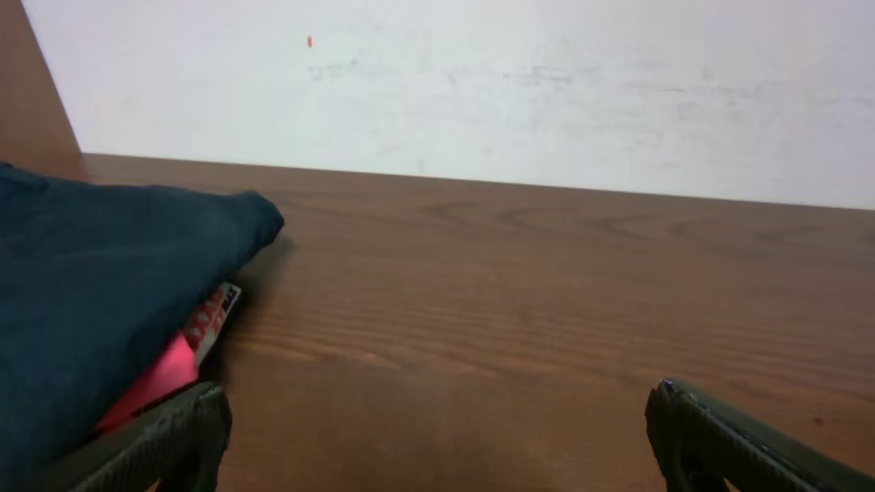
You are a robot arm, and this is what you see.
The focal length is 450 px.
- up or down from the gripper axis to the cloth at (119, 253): down
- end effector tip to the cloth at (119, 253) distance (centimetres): 26
